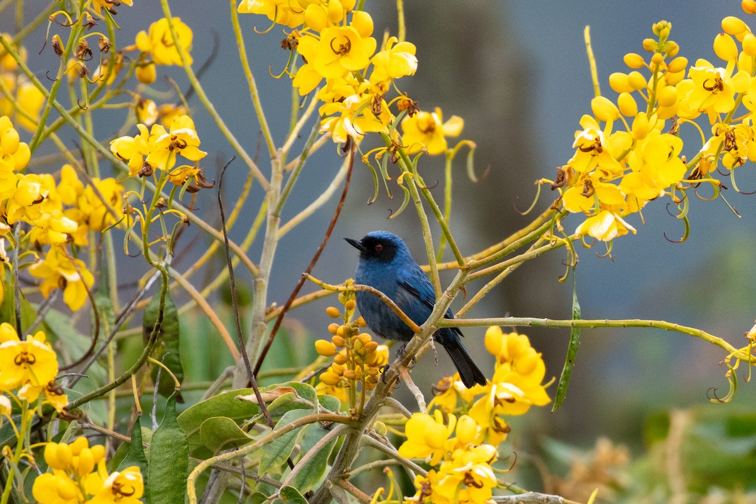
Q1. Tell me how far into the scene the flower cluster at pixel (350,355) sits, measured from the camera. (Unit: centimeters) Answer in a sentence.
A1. The flower cluster at pixel (350,355) has a depth from the camera of 79.0 cm.

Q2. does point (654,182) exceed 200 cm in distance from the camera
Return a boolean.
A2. false

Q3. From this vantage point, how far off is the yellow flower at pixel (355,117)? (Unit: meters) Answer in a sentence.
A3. The depth of the yellow flower at pixel (355,117) is 0.693 m.

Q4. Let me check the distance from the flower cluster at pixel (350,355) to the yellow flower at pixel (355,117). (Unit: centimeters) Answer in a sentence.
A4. A straight line from the flower cluster at pixel (350,355) to the yellow flower at pixel (355,117) would be 17.3 cm long.

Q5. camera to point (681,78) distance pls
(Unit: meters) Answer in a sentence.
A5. From where the picture was taken, point (681,78) is about 0.708 m away.

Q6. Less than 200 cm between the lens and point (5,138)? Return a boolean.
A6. true

